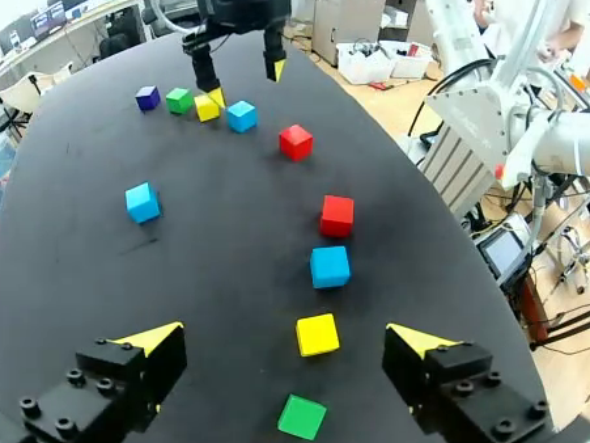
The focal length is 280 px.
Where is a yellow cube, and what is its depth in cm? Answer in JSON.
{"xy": [315, 332], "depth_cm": 21.4}
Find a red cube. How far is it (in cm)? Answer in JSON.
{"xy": [295, 142], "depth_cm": 32.1}
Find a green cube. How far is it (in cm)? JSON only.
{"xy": [301, 418], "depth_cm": 17.8}
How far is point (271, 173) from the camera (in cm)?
33.4
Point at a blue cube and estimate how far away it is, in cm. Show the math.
Pixel: (330, 264)
Opposite edges: (328, 248), (332, 287)
Apparent size = sqrt((332 - 328)^2 + (287 - 248)^2) = 39 px
Real size ≈ 3.6 cm
Distance from the camera = focal length * real size / apparent size = 280 * 3.6 / 39 = 25.8 cm
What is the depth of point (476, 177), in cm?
51.2
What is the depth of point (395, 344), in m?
0.09
